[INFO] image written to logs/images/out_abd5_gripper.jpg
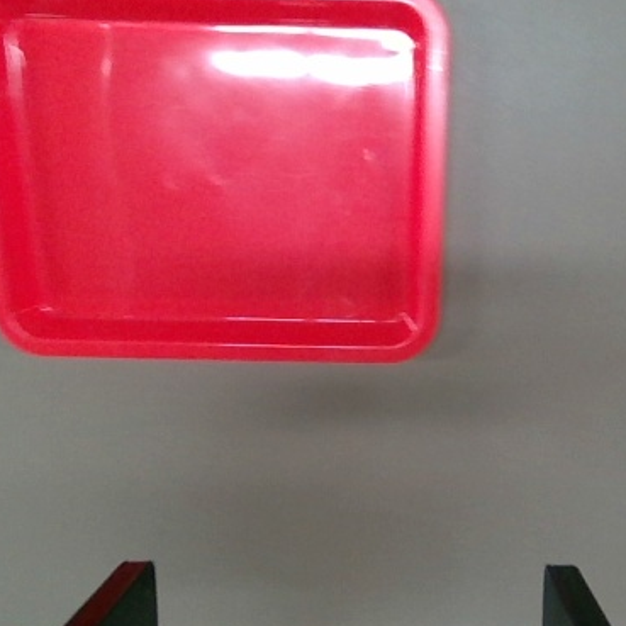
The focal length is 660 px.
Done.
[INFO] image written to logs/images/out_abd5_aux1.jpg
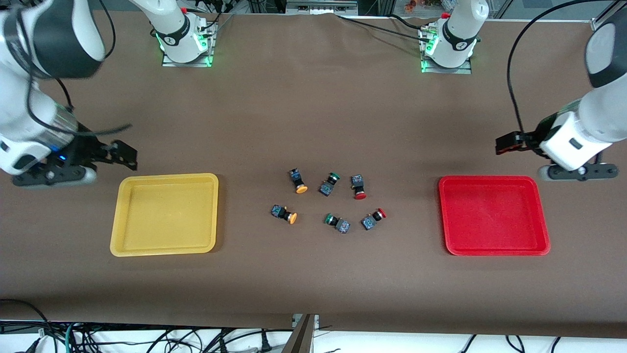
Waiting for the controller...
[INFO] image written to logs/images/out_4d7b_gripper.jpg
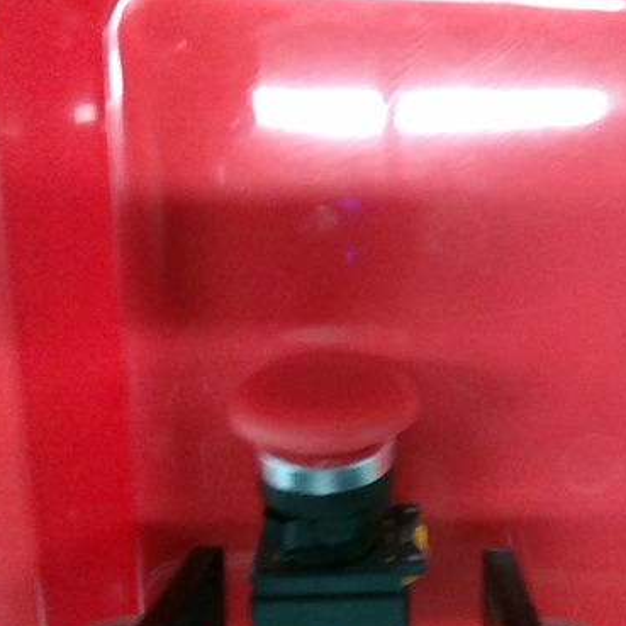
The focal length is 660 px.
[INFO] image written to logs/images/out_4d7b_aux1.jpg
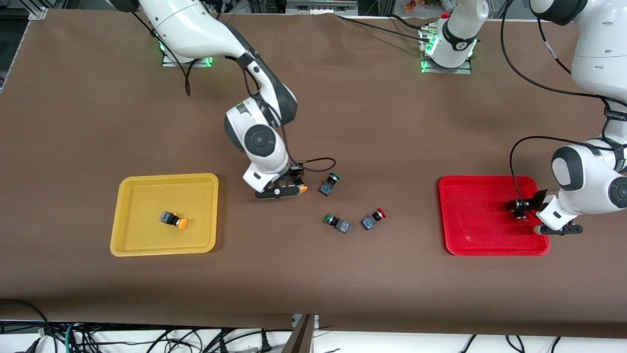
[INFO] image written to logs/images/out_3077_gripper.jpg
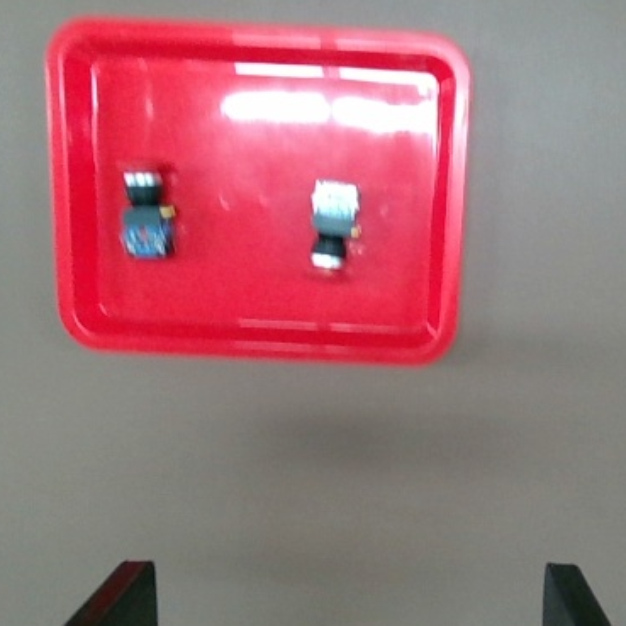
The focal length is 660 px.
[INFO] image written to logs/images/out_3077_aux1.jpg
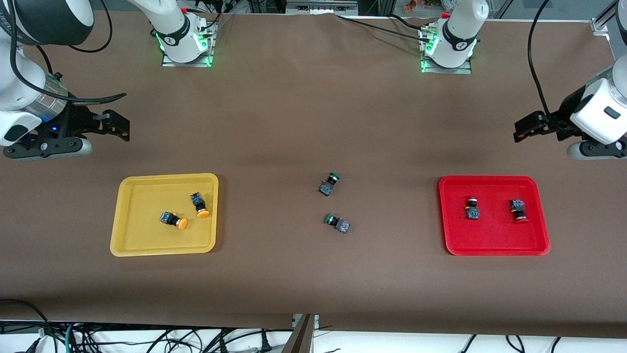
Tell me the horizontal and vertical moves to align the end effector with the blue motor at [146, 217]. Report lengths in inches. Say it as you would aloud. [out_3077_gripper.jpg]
left seven inches / up five inches
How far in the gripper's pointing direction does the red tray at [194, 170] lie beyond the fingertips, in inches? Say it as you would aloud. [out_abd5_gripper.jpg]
thirteen inches
